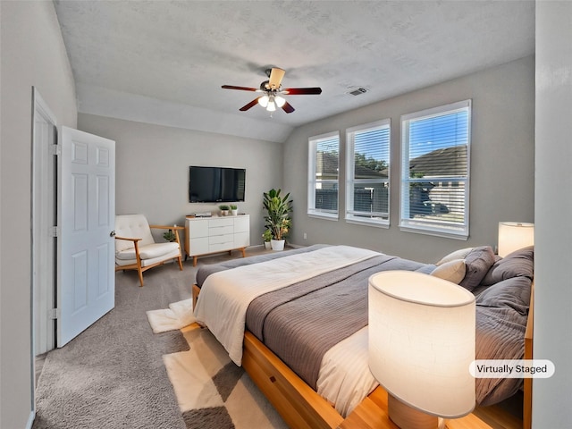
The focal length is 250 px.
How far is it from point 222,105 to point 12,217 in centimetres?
380

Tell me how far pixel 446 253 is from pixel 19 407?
14.0ft

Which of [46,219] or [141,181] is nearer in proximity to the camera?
[46,219]

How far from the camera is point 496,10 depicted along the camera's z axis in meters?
2.06

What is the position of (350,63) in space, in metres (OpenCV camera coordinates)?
(0.75, -1.76, 2.94)

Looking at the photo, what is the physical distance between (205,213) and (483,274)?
4623 mm

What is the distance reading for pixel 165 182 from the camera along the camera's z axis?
4.77m

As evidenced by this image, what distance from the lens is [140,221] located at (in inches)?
169

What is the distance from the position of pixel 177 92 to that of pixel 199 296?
10.4 ft

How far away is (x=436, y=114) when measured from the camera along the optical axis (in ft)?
11.8

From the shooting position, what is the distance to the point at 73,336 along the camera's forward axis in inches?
89.8

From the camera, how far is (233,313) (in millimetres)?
1817

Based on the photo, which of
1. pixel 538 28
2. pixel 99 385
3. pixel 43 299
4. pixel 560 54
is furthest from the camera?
pixel 43 299

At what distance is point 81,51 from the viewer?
2.71 m

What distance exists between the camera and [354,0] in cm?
198

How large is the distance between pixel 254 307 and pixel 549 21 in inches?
69.2

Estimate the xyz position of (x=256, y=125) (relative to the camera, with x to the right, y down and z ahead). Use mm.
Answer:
(-630, -1930, 5496)

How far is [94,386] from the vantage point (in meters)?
1.73

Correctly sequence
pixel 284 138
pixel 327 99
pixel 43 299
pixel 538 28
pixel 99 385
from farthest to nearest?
1. pixel 284 138
2. pixel 327 99
3. pixel 43 299
4. pixel 99 385
5. pixel 538 28

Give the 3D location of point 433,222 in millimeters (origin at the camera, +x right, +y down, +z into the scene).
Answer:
(2177, 113, 3750)

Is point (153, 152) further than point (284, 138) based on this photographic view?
No

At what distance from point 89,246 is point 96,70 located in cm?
224

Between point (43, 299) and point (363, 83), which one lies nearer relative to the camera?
point (43, 299)
